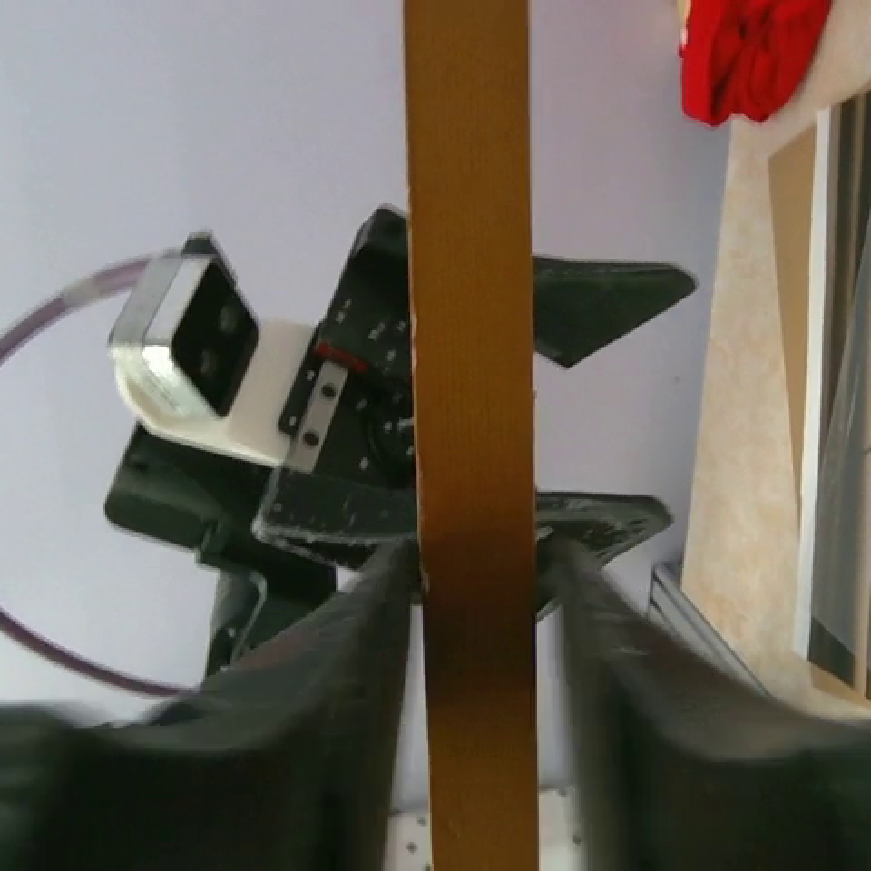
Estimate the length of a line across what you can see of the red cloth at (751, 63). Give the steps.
Actual size ≈ 9.5 cm
Endpoints: (683, 63), (810, 63)
Size in the image = 810 - 683 = 127 px
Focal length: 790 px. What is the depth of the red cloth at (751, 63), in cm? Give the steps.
Depth = focal length * actual size / size in the image = 790 * 9.5 / 127 = 59.1 cm
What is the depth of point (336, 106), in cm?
64.4
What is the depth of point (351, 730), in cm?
6.9
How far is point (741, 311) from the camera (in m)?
0.66
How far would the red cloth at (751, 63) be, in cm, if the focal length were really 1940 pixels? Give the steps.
Depth = focal length * actual size / size in the image = 1940 * 9.5 / 127 = 145.1 cm
